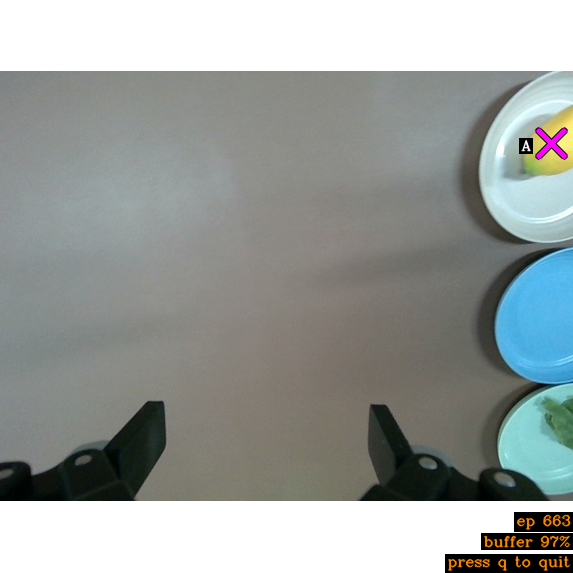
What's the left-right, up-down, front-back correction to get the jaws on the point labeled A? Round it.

Relative to the jaws and in their own frame, the point labeled A is 30 cm to the right, 20 cm up and 23 cm forward.

